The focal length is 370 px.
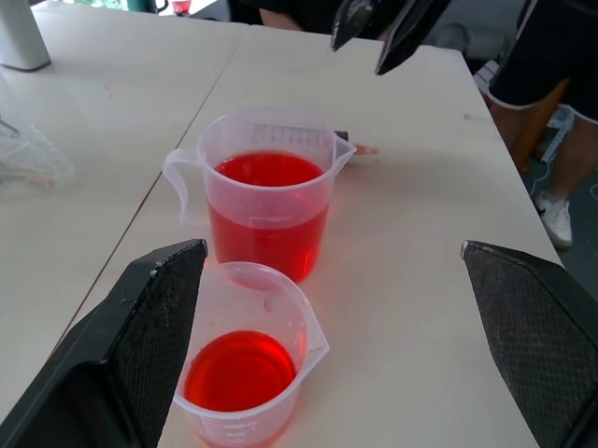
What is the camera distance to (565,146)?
1213 mm

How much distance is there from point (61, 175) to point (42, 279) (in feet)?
0.388

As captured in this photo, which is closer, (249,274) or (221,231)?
(249,274)

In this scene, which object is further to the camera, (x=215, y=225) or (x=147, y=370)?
(x=215, y=225)

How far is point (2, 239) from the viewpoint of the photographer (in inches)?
11.47

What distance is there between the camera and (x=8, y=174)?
33.2cm

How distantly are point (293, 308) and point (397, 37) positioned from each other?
18.9cm

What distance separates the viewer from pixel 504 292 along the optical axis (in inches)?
3.13

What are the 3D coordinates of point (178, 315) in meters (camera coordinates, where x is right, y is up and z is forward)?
(-0.026, -0.019, 0.079)

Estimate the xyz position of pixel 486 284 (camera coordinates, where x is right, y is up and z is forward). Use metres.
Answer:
(0.045, -0.014, 0.087)

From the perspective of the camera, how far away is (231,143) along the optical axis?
0.273m

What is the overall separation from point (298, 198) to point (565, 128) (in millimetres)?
1741

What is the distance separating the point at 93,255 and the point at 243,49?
1.423 feet

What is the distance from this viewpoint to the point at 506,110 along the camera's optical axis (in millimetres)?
1121

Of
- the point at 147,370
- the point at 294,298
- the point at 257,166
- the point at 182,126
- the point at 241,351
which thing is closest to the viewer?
the point at 147,370

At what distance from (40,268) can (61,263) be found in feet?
0.046

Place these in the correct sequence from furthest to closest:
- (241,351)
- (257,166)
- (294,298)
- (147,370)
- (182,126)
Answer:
(182,126) → (257,166) → (241,351) → (294,298) → (147,370)

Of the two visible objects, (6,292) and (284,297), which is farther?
(6,292)

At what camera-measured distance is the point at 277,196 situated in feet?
0.695

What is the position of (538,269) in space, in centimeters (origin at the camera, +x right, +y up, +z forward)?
(4.8, -0.9, 7.3)

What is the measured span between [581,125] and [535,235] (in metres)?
1.042

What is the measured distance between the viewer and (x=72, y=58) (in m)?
0.510

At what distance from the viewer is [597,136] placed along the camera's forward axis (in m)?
1.094
